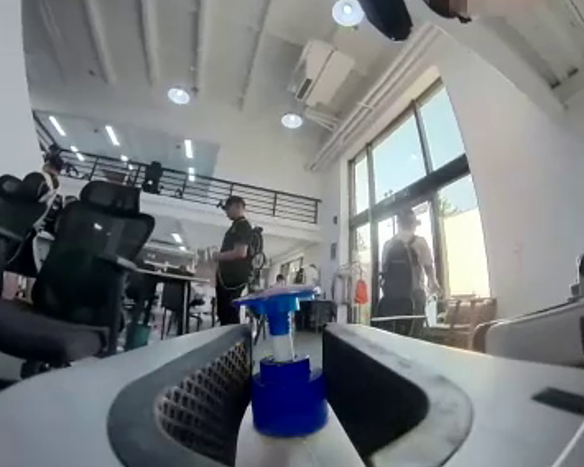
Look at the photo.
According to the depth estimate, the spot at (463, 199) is 3.14 m from the camera.
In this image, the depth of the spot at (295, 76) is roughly 4.68 m.
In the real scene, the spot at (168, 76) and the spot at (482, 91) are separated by 7.02 m, point to point.
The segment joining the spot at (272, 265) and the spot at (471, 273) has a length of 5.35 m.
